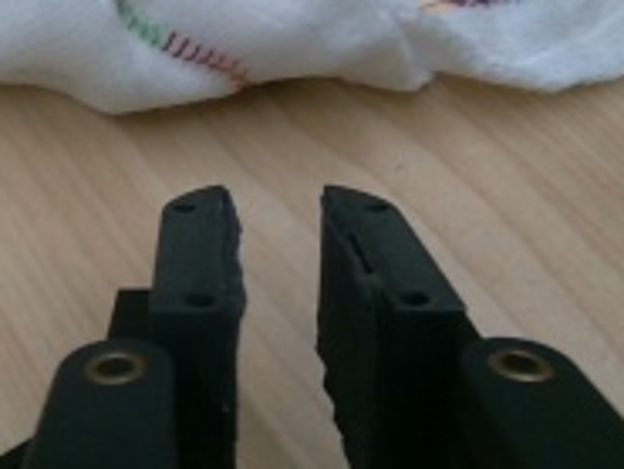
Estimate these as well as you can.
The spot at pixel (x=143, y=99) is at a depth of 13.9 cm.
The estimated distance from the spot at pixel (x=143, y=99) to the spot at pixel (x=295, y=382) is 6.1 cm.
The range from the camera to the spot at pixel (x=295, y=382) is 13.4 cm.
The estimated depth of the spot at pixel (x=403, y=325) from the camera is 7.5 cm.
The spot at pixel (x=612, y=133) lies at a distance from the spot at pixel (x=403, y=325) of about 11.3 cm.
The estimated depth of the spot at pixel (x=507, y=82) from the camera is 16.5 cm.
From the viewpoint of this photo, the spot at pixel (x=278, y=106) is 15.6 cm away.
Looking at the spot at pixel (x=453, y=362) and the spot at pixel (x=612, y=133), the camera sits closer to the spot at pixel (x=453, y=362).
